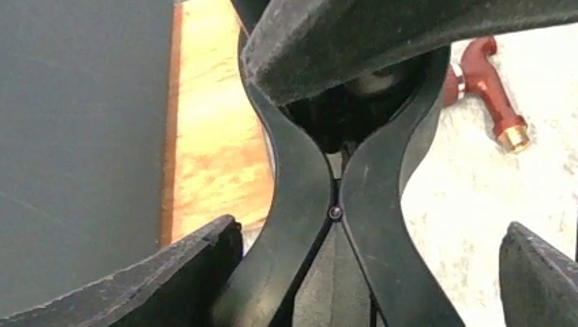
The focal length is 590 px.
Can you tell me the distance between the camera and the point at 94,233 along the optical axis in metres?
0.40

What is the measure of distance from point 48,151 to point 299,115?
0.30m

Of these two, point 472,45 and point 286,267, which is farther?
point 472,45

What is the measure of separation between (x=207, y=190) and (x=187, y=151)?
0.04 meters

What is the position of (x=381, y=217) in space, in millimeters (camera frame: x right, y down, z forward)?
(18, 10, 112)

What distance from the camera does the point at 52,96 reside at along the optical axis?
0.40 metres

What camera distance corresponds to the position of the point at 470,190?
0.44 metres

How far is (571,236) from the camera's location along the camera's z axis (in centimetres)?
41.0

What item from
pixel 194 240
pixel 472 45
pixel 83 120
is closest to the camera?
pixel 194 240

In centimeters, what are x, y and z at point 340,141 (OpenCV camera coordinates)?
(1.1, -0.5, 12.1)

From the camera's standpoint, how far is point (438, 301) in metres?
0.11

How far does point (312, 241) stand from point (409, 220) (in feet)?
1.12

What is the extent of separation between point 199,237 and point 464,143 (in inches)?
14.26

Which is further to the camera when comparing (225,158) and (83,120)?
(225,158)

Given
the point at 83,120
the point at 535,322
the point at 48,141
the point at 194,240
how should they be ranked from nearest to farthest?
1. the point at 535,322
2. the point at 194,240
3. the point at 48,141
4. the point at 83,120

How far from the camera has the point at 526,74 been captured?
1.542 feet

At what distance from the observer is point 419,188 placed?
0.45 m

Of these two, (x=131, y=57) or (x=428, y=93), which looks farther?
(x=131, y=57)

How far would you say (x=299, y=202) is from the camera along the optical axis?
0.12 metres

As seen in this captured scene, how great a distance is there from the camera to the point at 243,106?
49.2cm

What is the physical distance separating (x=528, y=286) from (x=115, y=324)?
2.90 inches

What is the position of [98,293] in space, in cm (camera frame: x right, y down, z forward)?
(-3.0, 2.1, 10.2)
